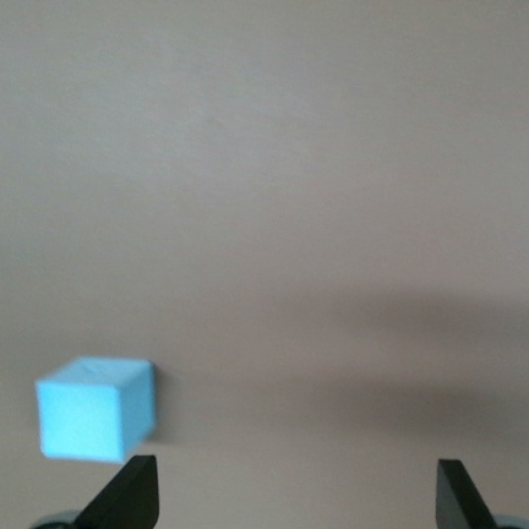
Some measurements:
Please report the left/right offset of the blue block located at (97, 403) from the gripper. Report lengths in centimeters. No need to be exact. Answer: 16 centimeters left.
how much further forward from fingertips to the blue block located at (97, 403)
Report lengths in centimeters. No need to be exact. Answer: 17 centimeters.
